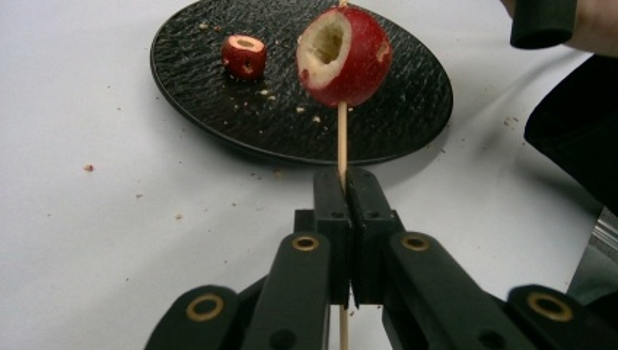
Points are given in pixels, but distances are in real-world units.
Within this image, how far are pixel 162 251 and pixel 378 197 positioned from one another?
10.5 centimetres

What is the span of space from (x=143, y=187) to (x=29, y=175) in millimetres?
54

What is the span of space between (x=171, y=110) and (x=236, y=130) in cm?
6.0

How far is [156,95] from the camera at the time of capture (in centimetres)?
20.6

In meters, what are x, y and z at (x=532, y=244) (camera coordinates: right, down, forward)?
(0.126, 0.039, 0.177)

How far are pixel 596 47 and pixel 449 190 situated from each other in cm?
9.6

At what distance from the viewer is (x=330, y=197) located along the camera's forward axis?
88 mm

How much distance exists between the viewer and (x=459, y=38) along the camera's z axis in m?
0.338

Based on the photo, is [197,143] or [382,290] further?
[197,143]

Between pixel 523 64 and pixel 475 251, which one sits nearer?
pixel 475 251

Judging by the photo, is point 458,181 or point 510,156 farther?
point 510,156

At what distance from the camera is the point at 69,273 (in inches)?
5.10

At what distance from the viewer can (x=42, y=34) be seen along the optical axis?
0.228m

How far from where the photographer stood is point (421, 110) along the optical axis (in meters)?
0.212

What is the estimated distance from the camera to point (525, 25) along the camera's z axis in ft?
0.468

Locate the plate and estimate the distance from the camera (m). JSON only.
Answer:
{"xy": [408, 110], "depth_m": 0.214}

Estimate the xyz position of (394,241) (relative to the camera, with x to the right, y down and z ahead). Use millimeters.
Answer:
(19, 15, 71)

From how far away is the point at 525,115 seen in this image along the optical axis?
10.25 inches

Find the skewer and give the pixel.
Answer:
(343, 142)
